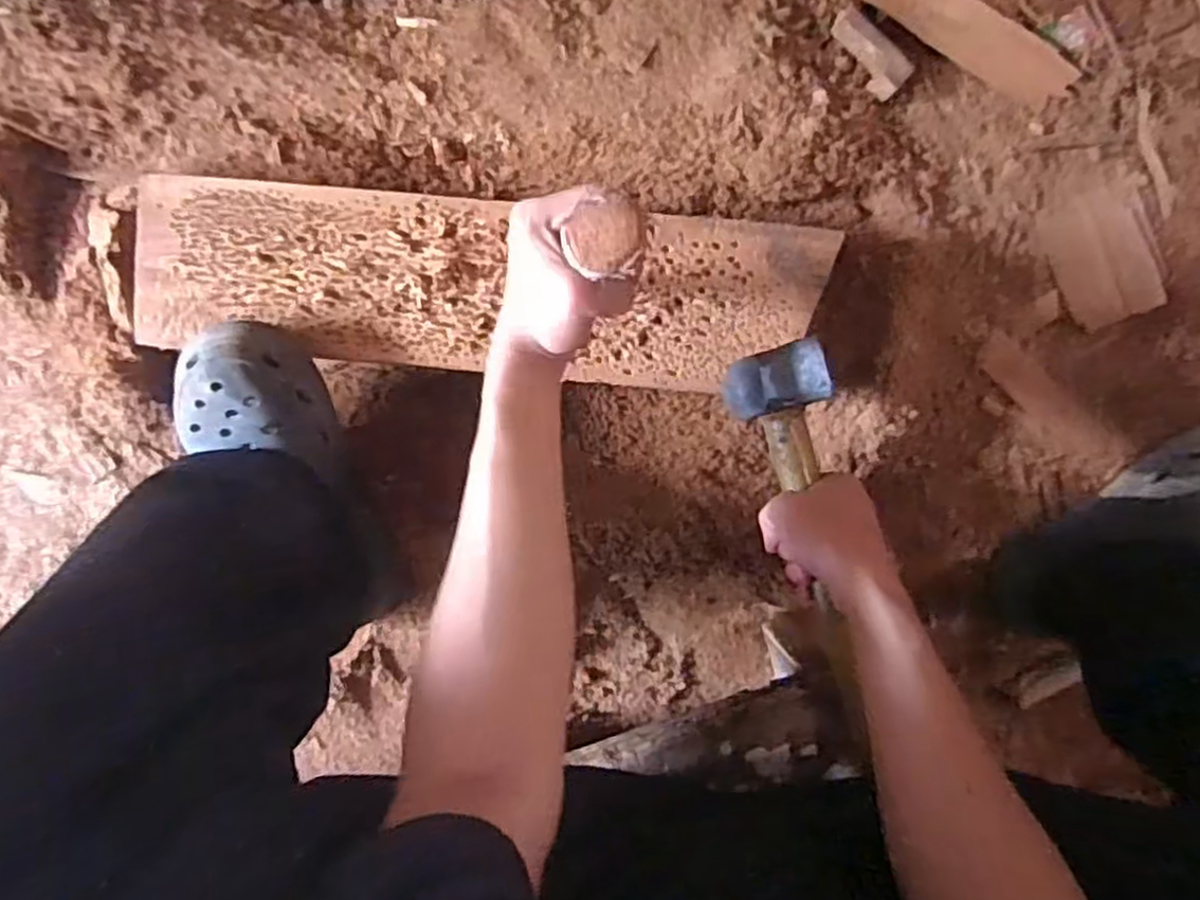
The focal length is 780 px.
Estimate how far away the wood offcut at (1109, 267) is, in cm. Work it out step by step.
Endpoints: (1078, 194), (1125, 319)
Physical span ≈ 11.0 cm
Apparent span = √((1125 - 1078)² + (319 - 194)²) = 134 px
Distance = focal length × physical span / apparent span = 780 × 11.0 / 134 = 64.0 cm
